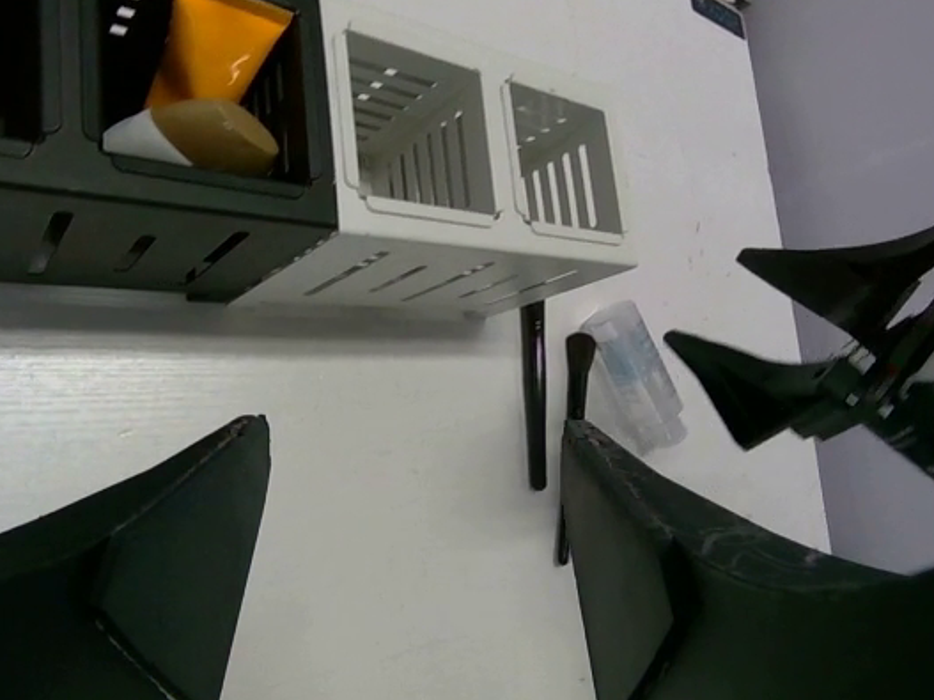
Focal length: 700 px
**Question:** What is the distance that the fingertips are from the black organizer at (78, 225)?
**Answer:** 6 in

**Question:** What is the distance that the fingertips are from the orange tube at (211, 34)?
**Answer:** 8 in

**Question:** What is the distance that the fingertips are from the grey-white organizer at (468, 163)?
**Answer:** 9 in

